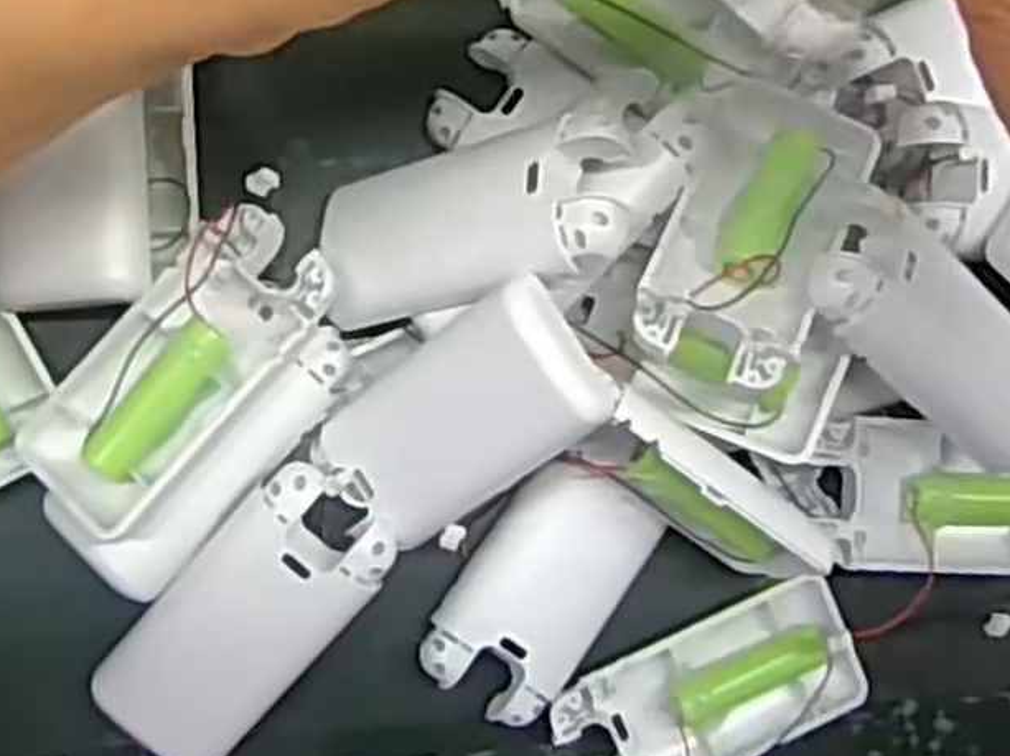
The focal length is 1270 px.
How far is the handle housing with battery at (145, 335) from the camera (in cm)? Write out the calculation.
Opposite edges: (283, 227), (43, 486)
Physical span ≈ 9.7 cm
Apparent span = √((283 - 43)² + (486 - 227)²) = 353 px
Depth = focal length × physical span / apparent span = 1270 × 9.7 / 353 = 34.9 cm
